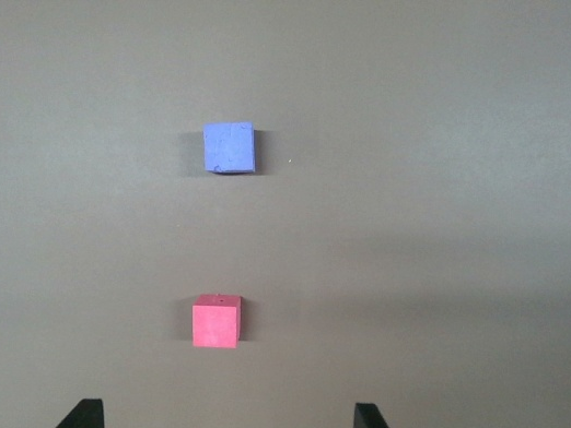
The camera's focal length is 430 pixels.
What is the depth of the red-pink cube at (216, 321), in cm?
58.6
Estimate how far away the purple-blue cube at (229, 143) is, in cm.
51.4
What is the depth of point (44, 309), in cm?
64.6
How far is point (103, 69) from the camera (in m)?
0.579
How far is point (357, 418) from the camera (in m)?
0.154
